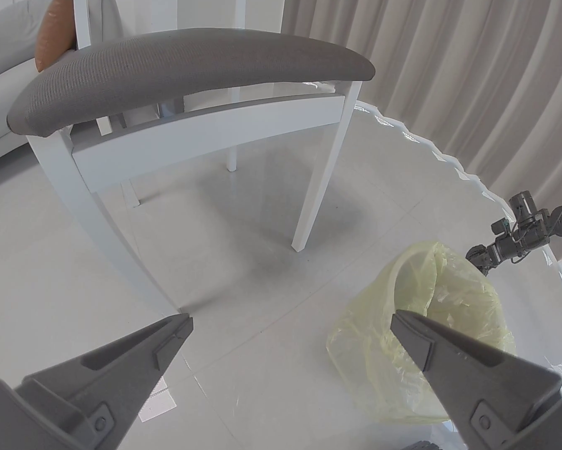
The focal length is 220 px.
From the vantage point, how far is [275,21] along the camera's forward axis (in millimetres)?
1436

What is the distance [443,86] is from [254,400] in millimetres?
1580

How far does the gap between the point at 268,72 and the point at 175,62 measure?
85 mm

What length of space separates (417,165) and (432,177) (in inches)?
3.92

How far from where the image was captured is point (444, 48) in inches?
30.30

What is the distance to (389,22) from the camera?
0.912m

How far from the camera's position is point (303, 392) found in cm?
36.8

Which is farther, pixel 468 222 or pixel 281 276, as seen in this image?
pixel 468 222

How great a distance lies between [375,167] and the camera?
0.890 m

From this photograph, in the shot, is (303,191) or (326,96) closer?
(326,96)

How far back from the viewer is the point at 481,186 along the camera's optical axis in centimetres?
96.0

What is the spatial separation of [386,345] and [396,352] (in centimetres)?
1.4

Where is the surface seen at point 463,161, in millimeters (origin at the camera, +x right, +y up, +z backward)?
(1082, 358, -1007)

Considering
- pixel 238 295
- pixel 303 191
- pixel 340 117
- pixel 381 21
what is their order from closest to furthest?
pixel 340 117
pixel 238 295
pixel 303 191
pixel 381 21

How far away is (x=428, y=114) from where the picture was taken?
3.445 ft

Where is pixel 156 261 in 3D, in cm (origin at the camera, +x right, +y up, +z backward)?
(-31.2, -9.5, -50.1)

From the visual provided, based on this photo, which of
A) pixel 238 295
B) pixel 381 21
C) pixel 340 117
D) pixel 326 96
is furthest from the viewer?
pixel 381 21

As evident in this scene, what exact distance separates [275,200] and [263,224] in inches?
4.05

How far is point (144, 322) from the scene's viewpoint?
16.08 inches

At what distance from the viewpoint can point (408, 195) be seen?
800mm

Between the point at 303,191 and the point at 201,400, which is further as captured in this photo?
the point at 303,191

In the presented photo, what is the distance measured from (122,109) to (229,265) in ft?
1.445

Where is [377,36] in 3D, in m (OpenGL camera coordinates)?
(0.616, 1.192, -1.007)
